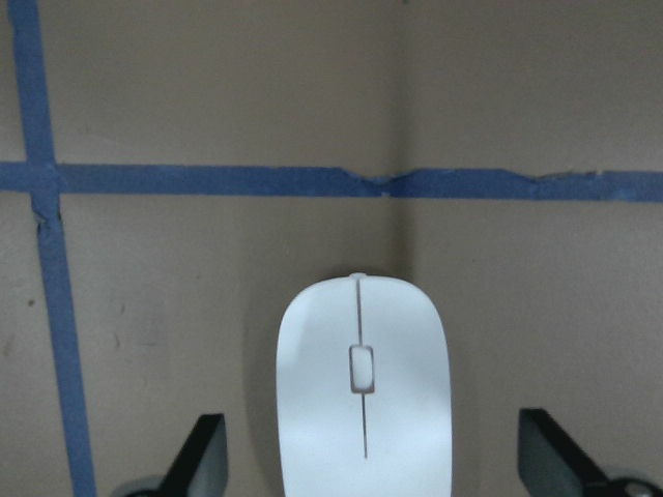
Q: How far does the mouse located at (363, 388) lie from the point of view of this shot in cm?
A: 15.6 cm
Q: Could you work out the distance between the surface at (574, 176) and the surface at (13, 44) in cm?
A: 18.8 cm
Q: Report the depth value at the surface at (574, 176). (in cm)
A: 15.8 cm
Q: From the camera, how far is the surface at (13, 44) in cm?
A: 15.5 cm
